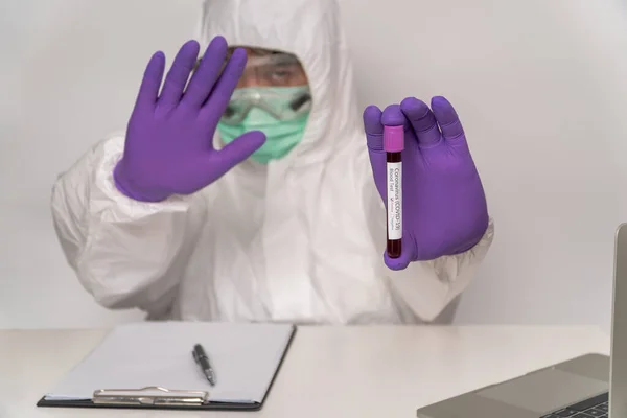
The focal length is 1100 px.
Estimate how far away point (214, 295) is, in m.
1.49
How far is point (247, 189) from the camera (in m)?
1.54
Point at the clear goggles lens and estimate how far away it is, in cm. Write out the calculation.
Pixel: (268, 102)
Endpoints: (227, 107), (310, 98)
Apparent size = sqrt((310 - 227)^2 + (107 - 98)^2) = 83 px
Real size: about 11.3 cm
Depth = focal length * real size / apparent size = 1100 * 11.3 / 83 = 149.8 cm
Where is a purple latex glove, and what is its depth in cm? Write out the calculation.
Pixel: (431, 179)
Endpoints: (408, 99), (449, 254)
Apparent size = sqrt((449 - 408)^2 + (254 - 99)^2) = 160 px
Real size: about 17.6 cm
Depth = focal length * real size / apparent size = 1100 * 17.6 / 160 = 121.0 cm
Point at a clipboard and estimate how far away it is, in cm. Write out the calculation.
Pixel: (166, 397)
Endpoints: (37, 405), (273, 385)
Apparent size = sqrt((273 - 37)^2 + (405 - 385)^2) = 237 px
Real size: about 24.7 cm
Depth = focal length * real size / apparent size = 1100 * 24.7 / 237 = 114.6 cm
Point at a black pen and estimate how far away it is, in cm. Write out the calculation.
Pixel: (204, 363)
Endpoints: (195, 345), (213, 385)
Apparent size = sqrt((213 - 195)^2 + (385 - 345)^2) = 44 px
Real size: about 4.8 cm
Depth = focal length * real size / apparent size = 1100 * 4.8 / 44 = 120.0 cm
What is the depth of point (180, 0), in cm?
177.0
